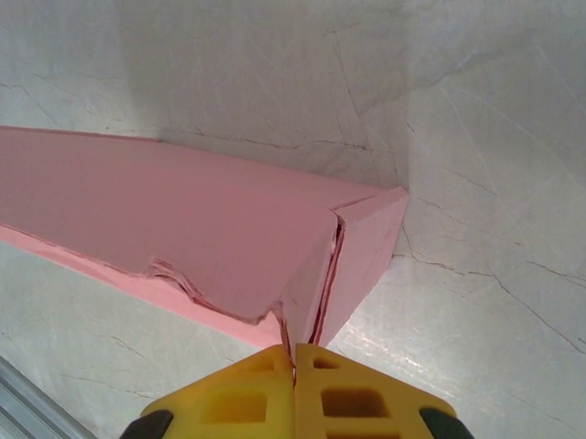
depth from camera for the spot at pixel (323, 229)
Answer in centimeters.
Somewhere near 9.3 cm.
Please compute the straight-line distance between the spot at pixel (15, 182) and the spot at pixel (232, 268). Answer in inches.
Roughly 3.2 in in a straight line.
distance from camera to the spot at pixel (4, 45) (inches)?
11.4 in, roughly.
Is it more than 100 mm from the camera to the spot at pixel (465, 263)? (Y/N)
Y.
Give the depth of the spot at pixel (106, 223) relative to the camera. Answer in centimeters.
Its depth is about 9.7 cm.
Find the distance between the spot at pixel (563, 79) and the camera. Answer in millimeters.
Around 158 mm.
